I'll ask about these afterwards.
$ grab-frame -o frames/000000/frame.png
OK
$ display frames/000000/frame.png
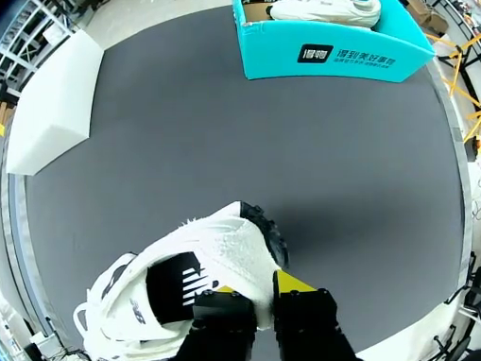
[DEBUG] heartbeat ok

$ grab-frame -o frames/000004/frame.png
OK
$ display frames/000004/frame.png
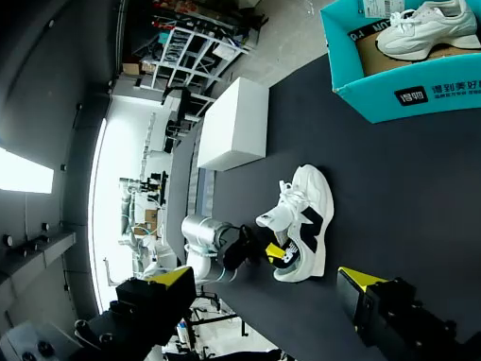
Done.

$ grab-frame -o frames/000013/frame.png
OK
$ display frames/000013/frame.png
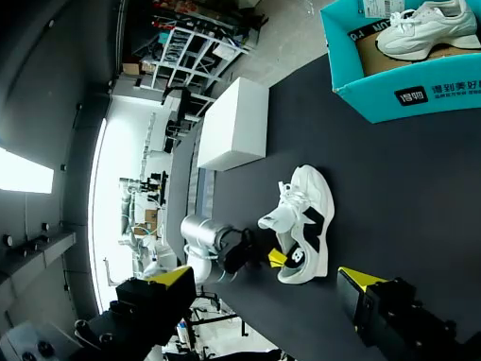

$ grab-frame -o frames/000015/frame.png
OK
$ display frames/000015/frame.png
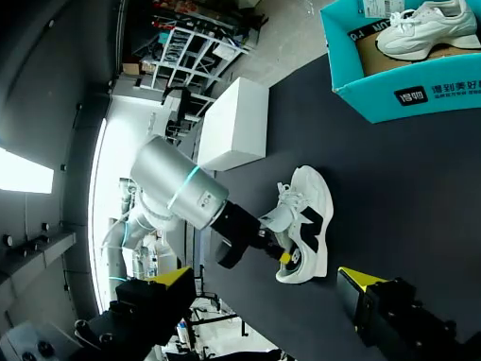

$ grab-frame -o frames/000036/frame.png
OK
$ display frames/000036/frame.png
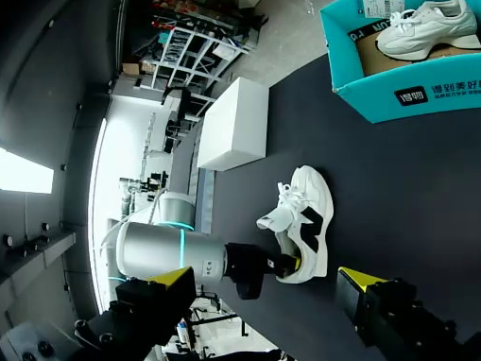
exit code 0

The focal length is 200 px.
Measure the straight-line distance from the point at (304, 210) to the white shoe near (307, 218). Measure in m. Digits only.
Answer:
0.021
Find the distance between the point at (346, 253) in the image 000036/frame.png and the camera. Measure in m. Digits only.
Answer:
0.379
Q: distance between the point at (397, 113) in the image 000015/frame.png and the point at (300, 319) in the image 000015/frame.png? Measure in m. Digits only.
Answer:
0.583
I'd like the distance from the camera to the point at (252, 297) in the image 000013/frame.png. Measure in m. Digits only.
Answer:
0.666
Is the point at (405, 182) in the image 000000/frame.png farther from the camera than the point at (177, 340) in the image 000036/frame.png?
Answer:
Nope.
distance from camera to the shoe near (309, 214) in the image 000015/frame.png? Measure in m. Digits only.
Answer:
0.419
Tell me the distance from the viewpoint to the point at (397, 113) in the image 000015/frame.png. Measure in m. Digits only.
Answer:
0.289
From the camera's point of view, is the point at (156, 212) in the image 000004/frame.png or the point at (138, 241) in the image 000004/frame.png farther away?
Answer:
point at (156, 212) in the image 000004/frame.png
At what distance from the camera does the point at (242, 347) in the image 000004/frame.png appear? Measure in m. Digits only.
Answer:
2.063
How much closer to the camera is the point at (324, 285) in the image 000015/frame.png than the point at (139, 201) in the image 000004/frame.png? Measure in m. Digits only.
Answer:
3.672
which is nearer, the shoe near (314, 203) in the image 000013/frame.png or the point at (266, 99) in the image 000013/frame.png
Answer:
shoe near (314, 203) in the image 000013/frame.png
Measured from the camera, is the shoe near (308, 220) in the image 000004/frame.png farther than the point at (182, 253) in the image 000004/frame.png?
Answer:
Nope.
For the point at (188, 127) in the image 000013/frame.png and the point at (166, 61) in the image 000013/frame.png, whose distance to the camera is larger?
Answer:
point at (188, 127) in the image 000013/frame.png
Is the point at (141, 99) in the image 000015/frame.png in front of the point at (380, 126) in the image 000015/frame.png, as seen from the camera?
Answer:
Nope.
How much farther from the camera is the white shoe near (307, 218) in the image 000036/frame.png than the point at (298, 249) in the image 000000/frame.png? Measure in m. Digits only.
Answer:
0.095
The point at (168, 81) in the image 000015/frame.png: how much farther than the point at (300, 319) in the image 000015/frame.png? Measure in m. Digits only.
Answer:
3.992
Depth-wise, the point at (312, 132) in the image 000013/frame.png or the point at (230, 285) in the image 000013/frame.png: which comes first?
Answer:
point at (312, 132) in the image 000013/frame.png
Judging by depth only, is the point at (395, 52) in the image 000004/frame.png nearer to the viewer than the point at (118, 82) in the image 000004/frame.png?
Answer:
Yep.
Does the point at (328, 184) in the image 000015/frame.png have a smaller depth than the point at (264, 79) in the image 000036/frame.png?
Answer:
Yep.
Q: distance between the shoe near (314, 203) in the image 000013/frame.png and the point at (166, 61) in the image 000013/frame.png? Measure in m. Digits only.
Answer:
4.155
